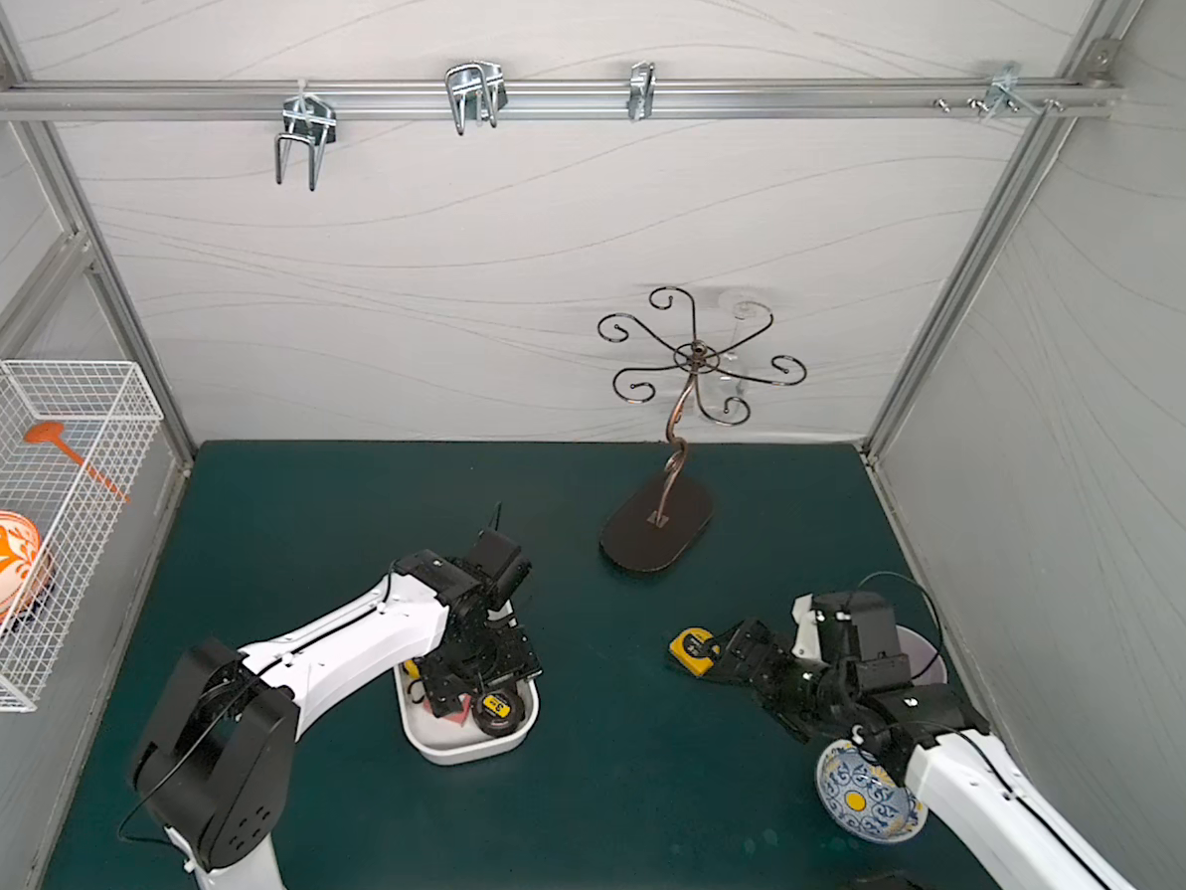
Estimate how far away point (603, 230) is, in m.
0.982
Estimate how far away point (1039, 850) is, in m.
0.476
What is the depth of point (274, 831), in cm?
50.6
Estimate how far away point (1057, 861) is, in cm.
46.8
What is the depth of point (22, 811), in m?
0.837
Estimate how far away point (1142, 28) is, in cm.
77.0
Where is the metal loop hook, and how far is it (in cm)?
(476, 89), 78.2 cm
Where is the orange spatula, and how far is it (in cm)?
(41, 431), 79.6 cm
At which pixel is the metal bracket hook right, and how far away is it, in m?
(1004, 89), 0.783 m
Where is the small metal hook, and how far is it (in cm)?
(641, 91), 80.0 cm
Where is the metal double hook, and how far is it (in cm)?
(308, 116), 79.6 cm
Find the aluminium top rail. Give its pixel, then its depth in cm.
(289, 104), 79.7 cm
